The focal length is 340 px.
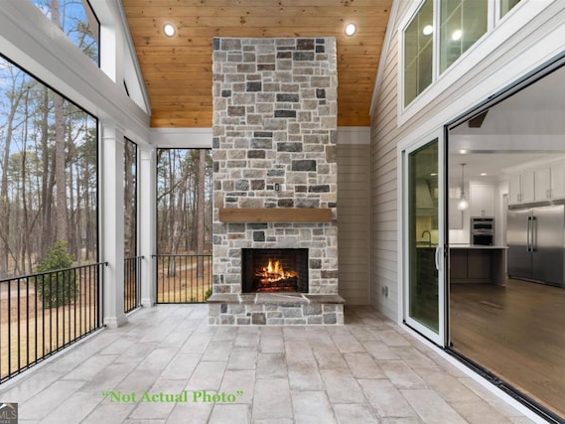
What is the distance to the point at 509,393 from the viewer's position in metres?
2.56

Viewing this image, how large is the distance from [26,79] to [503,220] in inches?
419

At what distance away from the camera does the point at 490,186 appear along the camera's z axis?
958cm

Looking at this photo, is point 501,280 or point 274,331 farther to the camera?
point 501,280

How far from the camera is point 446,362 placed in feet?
10.6

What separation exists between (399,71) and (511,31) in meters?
2.20

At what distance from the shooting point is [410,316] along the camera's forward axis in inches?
168

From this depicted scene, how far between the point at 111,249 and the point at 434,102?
4130 mm

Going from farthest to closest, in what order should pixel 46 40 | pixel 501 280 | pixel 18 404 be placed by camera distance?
pixel 501 280 > pixel 46 40 > pixel 18 404

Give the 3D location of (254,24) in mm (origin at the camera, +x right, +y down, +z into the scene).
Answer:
(-386, -2574, 4713)

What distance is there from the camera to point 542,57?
85.8 inches

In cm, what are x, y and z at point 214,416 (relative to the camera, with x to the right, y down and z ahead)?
(-45, 136, 228)

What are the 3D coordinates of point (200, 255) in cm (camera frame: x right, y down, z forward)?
(-142, 75, 585)

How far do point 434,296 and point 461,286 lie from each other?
4.29 meters

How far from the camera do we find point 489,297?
6.14 meters

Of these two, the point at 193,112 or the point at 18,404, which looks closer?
the point at 18,404

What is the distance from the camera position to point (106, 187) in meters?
4.33

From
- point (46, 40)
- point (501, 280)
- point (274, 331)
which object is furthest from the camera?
point (501, 280)

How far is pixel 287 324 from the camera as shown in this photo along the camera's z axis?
14.6ft

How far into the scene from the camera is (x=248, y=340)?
3.87 metres

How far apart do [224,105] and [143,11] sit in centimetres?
161

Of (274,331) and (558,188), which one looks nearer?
(274,331)

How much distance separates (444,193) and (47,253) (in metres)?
4.83
